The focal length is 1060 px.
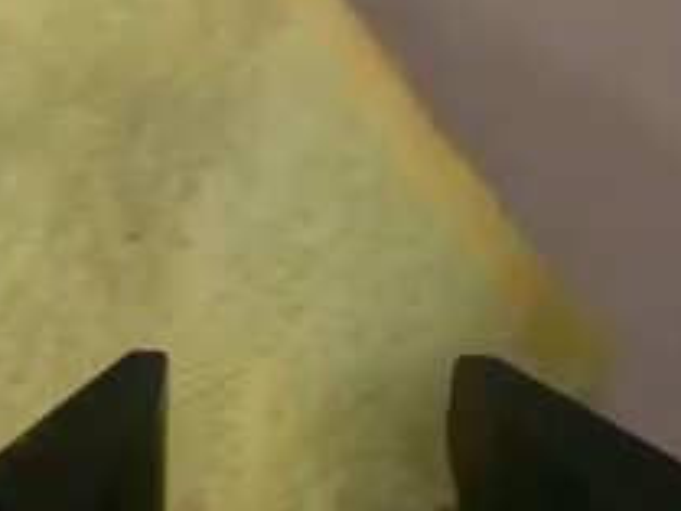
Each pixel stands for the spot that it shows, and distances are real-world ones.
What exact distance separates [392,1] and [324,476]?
0.228ft

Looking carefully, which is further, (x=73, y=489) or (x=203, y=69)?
(x=203, y=69)

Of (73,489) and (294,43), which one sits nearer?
(73,489)

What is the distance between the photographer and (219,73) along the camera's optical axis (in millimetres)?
150

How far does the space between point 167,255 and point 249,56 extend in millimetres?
32

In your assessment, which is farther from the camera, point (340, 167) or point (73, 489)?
point (340, 167)

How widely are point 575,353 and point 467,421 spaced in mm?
30

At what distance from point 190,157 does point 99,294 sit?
0.023 metres

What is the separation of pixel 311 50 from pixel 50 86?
3.9cm

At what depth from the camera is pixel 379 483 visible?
0.412 ft

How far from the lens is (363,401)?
0.129 m

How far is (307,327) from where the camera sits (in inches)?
5.28

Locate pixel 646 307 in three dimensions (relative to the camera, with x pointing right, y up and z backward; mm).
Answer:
(36, -6, -131)

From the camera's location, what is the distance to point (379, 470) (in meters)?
0.126

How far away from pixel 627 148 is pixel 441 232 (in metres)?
0.027

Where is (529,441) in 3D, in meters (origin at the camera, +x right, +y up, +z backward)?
(0.015, -0.015, -0.088)

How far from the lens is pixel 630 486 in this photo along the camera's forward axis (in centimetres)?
7.9

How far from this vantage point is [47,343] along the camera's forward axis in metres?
0.139

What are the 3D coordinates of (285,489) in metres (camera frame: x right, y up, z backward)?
(-0.007, -0.028, -0.126)

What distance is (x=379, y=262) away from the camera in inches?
5.36

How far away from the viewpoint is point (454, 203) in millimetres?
138
